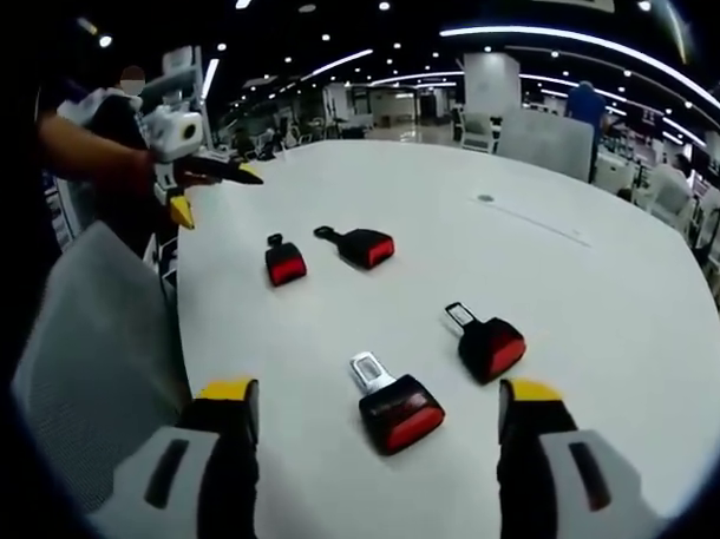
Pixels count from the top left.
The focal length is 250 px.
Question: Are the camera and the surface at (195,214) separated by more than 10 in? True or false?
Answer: true

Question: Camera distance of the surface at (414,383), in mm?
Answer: Approximately 160 mm.

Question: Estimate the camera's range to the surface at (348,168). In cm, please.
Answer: I'd say 81.1 cm.

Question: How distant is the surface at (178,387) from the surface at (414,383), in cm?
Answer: Roughly 25.2 cm in a straight line.

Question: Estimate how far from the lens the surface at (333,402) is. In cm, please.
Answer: About 17.9 cm.

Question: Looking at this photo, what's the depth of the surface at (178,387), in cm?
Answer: It's 20.0 cm away.

